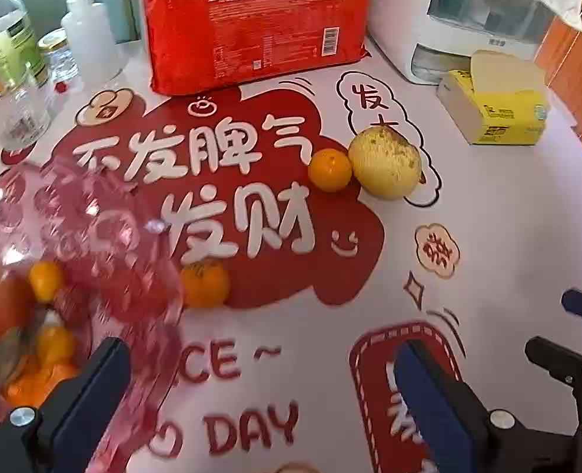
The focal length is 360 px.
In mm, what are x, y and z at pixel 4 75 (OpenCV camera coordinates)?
(-383, -226, 341)

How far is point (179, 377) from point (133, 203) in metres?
0.134

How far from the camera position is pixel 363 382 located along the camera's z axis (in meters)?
0.262

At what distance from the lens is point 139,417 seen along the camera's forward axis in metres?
0.173

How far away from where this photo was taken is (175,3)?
29.1 centimetres

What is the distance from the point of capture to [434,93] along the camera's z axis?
1.493 ft

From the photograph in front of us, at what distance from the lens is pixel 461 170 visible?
38.5 centimetres

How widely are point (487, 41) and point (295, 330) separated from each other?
1.398 feet

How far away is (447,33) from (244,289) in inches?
14.99

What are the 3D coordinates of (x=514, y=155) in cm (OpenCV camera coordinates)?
(30.5, -11.0, 41.5)

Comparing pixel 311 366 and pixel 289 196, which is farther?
pixel 289 196

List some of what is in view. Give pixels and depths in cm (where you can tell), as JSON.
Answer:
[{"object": "pink glass plate", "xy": [72, 212]}, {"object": "yellow pear", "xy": [385, 162], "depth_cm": 30.8}, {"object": "yellow tissue box", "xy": [493, 105], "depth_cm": 37.6}]

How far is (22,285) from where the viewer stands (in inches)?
8.88

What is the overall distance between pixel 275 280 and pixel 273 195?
0.284 feet

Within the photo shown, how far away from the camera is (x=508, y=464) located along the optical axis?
0.184ft

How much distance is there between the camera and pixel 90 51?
1.195 ft

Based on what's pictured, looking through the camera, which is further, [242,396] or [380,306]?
[380,306]
